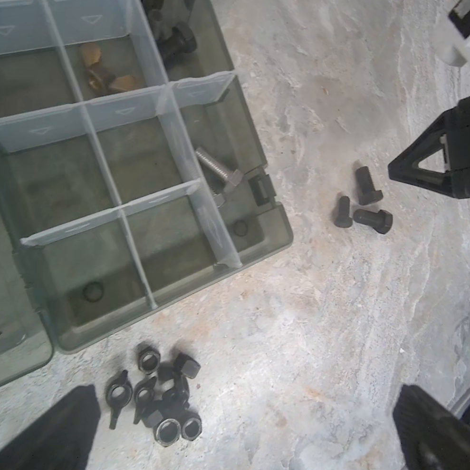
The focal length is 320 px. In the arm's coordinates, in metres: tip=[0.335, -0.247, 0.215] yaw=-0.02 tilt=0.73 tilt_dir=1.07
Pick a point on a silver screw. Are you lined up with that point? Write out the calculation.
Silver screw: at (232, 177)
Going straight down, the gripper lands at: (156, 317)
Error right in the picture ≈ 0.060 m
Error up in the picture ≈ 0.116 m
Picture right, in the arm's axes = (cos(yaw), sin(yaw)) = (cos(-0.02), sin(-0.02)) = (1.000, -0.020)
Picture up, in the arm's axes = (-sin(yaw), cos(yaw)) = (0.020, 1.000)
Move = error right × picture right + error up × picture up = 0.060 × (1.000, -0.020) + 0.116 × (0.020, 1.000) = (0.062, 0.115) m
Goal = tip + move = (0.335, -0.247) + (0.062, 0.115) = (0.397, -0.132) m
Length of the move = √(0.062² + 0.115²) = 0.131 m
Lined up (within 0.02 m)? 0.131 ≥ 0.02, so no
